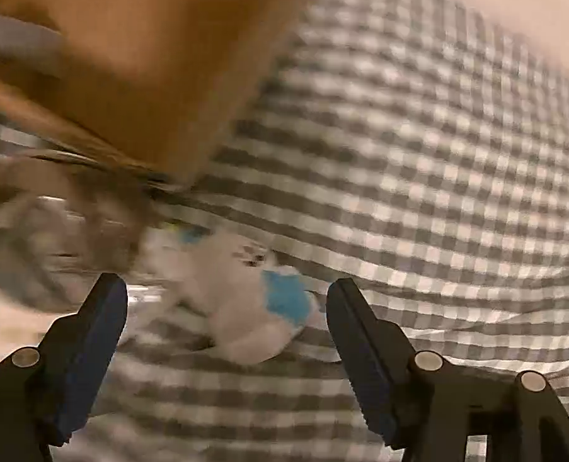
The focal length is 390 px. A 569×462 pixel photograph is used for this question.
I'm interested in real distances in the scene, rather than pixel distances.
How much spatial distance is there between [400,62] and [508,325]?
0.18 metres

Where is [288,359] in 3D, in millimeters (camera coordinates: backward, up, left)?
(-186, -64, -3)

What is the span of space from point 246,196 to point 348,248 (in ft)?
0.20

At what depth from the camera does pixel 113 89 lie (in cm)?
19.6

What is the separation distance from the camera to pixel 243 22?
0.21 meters

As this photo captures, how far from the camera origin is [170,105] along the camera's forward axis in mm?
202

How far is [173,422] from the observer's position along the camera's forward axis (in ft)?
0.52

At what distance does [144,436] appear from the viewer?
0.494ft

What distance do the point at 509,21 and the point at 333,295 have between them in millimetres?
343

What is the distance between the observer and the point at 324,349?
19.2 centimetres

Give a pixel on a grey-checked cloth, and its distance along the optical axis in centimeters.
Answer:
(418, 137), 22.4 centimeters

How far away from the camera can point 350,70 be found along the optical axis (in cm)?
22.1

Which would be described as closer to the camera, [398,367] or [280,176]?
[398,367]

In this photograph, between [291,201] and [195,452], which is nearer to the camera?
[195,452]

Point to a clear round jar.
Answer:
[52,238]

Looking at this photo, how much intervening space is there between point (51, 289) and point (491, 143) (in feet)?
0.90

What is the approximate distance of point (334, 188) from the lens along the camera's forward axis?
217mm

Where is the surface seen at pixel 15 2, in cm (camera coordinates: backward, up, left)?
(-18.5, 15.5, 18.2)

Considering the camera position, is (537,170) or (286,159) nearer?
(286,159)
